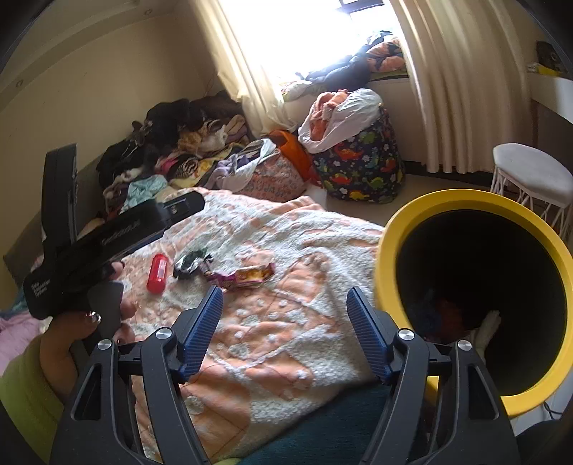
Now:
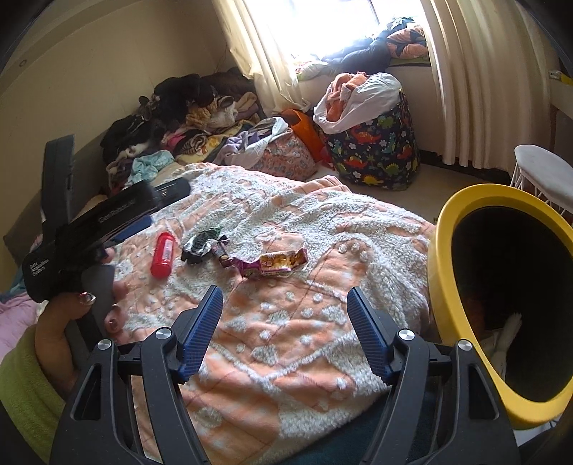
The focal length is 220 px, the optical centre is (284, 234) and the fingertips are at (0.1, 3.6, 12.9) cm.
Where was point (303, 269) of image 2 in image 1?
[271, 279]
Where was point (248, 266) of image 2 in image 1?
[225, 279]
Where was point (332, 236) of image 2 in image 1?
[299, 251]
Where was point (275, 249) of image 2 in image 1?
[250, 264]
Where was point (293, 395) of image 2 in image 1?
[261, 383]
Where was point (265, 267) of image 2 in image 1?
[240, 279]
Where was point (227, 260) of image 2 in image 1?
[210, 275]
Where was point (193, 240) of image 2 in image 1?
[183, 259]
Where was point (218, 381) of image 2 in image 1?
[201, 373]
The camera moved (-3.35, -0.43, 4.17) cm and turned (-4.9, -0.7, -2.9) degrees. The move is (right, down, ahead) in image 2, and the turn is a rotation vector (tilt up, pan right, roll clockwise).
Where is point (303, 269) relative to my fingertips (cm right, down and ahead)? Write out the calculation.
Match in image 1: (271, 279)
Lens distortion: small
Corrected for the turn = (271, 279) rotated by (4.9, 0.7, 2.9) degrees = (272, 259)
Disparity in x = 272 - 303 = -31 px
Pixels from centre = 272 - 284 = -12 px
Depth = (focal length * move right - pixels from centre * move ahead) / disparity = (220 * (-3.35) - (-12) * 4.17) / (-31) = (-737 - (-50.04)) / (-31) = -686.96 / (-31) = 22.2 cm
Right of the camera = (x - centre x) * depth / focal length = (303 - 284) * 22.2 / 220 = 1.9 cm
Down from the camera = (y - centre y) * depth / focal length = (269 - 234) * 22.2 / 220 = 3.5 cm
Offset = (right, down, depth) - fingertips = (1.9, 3.5, 22.2) - (0.1, 3.6, 12.9) = (1.8, -0.1, 9.3) cm
Is that point where the fingertips would close? no
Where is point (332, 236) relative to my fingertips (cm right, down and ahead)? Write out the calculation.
Match in image 1: (299, 251)
Lens distortion: small
Corrected for the turn = (299, 251) rotated by (4.9, 0.7, 2.9) degrees = (301, 233)
Disparity in x = 301 - 332 = -31 px
Pixels from centre = 301 - 284 = 17 px
Depth = (focal length * move right - pixels from centre * move ahead) / disparity = (220 * (-3.35) - 17 * 4.17) / (-31) = (-737 - 70.89) / (-31) = -807.89 / (-31) = 26.1 cm
Right of the camera = (x - centre x) * depth / focal length = (332 - 284) * 26.1 / 220 = 5.7 cm
Down from the camera = (y - centre y) * depth / focal length = (236 - 234) * 26.1 / 220 = 0.2 cm
Offset = (right, down, depth) - fingertips = (5.7, 0.2, 26.1) - (0.1, 3.6, 12.9) = (5.6, -3.4, 13.2) cm
Is that point where the fingertips would close? no
